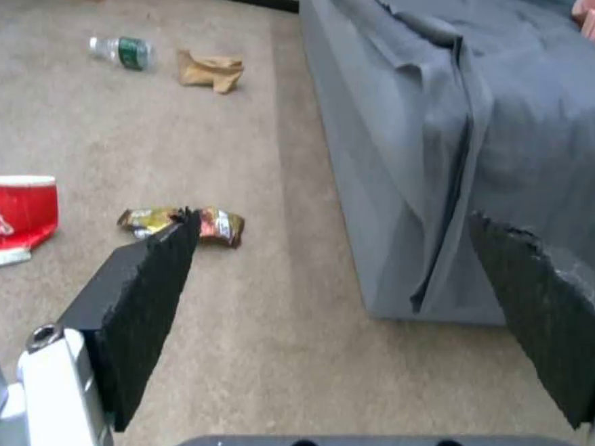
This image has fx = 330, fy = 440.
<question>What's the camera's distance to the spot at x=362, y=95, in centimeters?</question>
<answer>52.0 centimeters.</answer>
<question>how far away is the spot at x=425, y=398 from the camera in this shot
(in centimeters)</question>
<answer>44.4 centimeters.</answer>
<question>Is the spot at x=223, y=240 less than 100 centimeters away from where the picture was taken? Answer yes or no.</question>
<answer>Yes.</answer>
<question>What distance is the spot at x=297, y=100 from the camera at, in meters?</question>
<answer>1.000 meters.</answer>
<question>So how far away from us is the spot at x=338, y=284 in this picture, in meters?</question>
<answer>0.554 meters.</answer>
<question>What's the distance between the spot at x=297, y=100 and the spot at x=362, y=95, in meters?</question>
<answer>0.506 meters.</answer>
